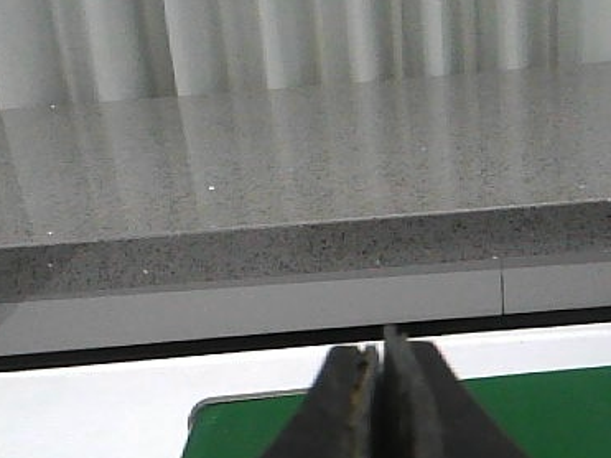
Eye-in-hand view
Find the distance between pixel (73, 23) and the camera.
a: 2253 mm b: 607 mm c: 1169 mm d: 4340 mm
c
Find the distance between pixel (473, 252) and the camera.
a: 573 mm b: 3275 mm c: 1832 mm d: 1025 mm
a
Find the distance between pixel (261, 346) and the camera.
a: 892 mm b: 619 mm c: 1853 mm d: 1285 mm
b
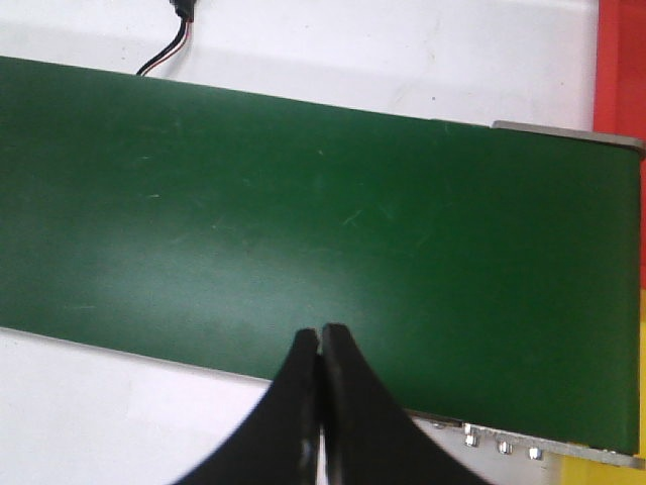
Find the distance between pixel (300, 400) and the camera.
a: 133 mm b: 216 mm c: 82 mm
c
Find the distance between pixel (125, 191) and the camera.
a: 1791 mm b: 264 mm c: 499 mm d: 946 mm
b
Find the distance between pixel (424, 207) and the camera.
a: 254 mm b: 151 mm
a
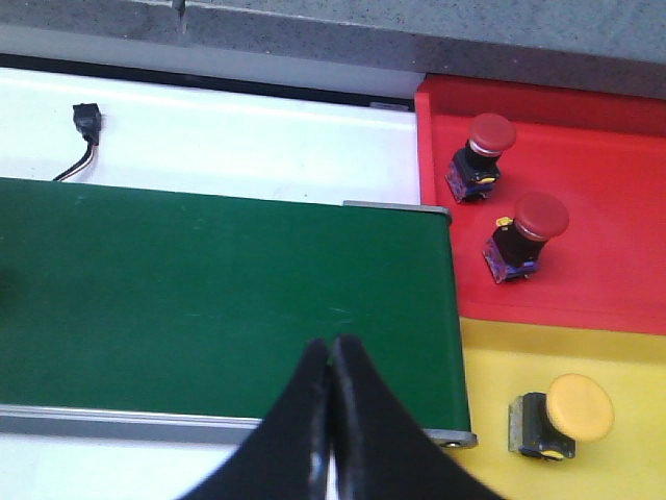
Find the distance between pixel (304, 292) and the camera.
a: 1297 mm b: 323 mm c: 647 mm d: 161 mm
b
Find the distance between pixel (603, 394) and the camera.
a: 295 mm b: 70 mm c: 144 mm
a
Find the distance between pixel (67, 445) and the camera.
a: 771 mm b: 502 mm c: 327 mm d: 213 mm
c
